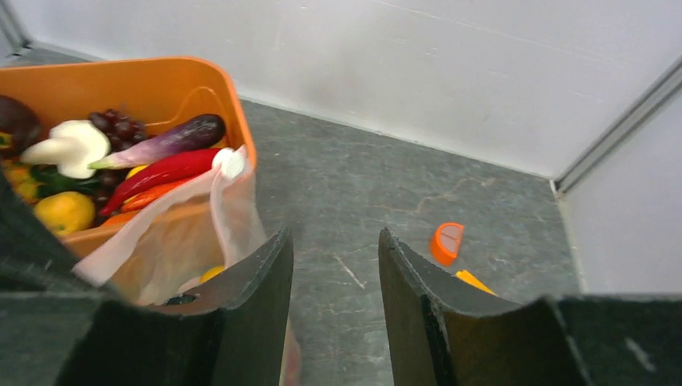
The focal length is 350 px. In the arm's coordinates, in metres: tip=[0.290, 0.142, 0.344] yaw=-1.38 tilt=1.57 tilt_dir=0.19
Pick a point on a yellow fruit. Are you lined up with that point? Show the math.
Yellow fruit: at (64, 211)
Where the gripper would land, going straight down: below the picture
Offset right in the picture ~ -0.294 m
Offset up in the picture ~ 0.165 m
Picture right, in the arm's axes = (cos(yaw), sin(yaw)) = (cos(-1.38), sin(-1.38)) = (0.190, -0.982)
Picture up, in the arm's axes = (-sin(yaw), cos(yaw)) = (0.982, 0.190)
Move = offset right * picture right + offset up * picture up = -0.294 * (0.190, -0.982) + 0.165 * (0.982, 0.190) = (0.106, 0.320) m
Target = tip + move = (0.290, 0.142) + (0.106, 0.320) = (0.396, 0.462) m
Distance to move = sqrt(0.106**2 + 0.320**2) = 0.337 m
Lined up (within 0.02 m)? 0.337 >= 0.02, so no
